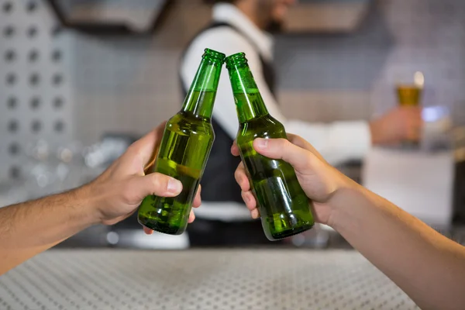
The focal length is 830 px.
The camera is separated from the black vest by 1.96 m.
The camera sees the green beer bottle @ <263, 169> at a depth of 1.04 m.
From the viewpoint of this photo, the blurred drinking glass is 2.07 m away.
The distance between the lens and the spot at pixel <229, 234> is 2.05 m.
The depth of the spot at pixel <242, 80> is 1.05 m.
From the viewpoint of this photo, the spot at pixel <413, 36> is 2.93 m away.
